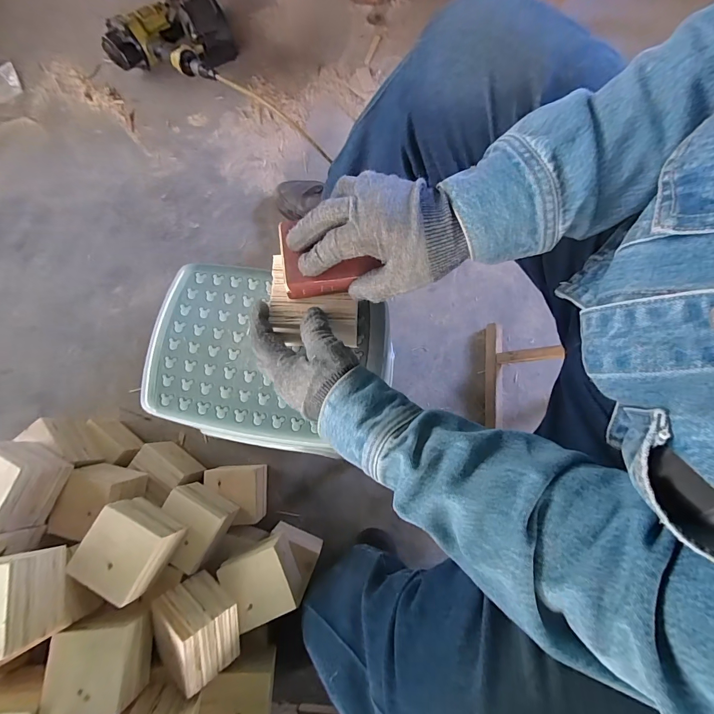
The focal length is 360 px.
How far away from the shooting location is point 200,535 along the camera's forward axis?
0.568m

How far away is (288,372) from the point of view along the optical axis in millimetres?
335

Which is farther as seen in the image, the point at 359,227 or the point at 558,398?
the point at 558,398

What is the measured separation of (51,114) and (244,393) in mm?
1003

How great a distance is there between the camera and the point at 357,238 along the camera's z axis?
0.304 meters

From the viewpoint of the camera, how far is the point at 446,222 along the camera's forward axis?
0.295 meters

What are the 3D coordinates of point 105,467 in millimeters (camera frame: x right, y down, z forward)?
(-441, 194, 634)

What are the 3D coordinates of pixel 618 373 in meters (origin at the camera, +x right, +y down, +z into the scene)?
(0.158, 0.010, 0.219)

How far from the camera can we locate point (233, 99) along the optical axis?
892 millimetres

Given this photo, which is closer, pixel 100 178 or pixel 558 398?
pixel 558 398

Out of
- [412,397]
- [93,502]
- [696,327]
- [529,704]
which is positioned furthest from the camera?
[412,397]

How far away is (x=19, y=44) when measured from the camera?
96.0cm

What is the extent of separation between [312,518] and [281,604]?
0.583ft

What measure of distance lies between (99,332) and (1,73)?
2.475 ft

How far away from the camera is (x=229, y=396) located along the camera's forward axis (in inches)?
17.93

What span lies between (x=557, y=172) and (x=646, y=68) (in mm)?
87

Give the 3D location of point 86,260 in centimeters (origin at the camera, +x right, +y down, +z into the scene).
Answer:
(-61.1, -21.8, 81.9)

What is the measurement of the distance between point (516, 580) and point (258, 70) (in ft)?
3.770

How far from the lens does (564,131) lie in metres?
0.276

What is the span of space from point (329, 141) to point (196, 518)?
84.7cm

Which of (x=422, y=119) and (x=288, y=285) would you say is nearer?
(x=288, y=285)

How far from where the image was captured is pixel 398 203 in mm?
296

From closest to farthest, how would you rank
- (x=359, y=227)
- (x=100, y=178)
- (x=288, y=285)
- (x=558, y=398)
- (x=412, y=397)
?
1. (x=359, y=227)
2. (x=288, y=285)
3. (x=558, y=398)
4. (x=412, y=397)
5. (x=100, y=178)
